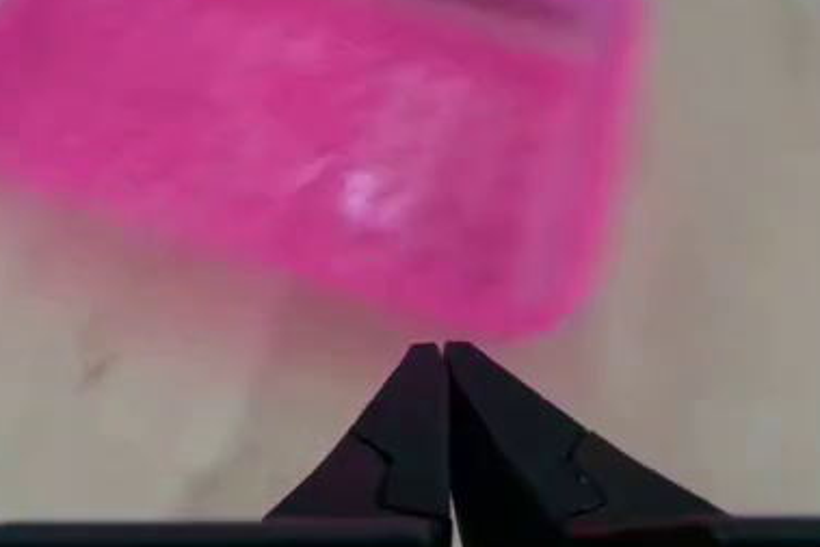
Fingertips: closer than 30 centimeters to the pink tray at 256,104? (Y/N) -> Y
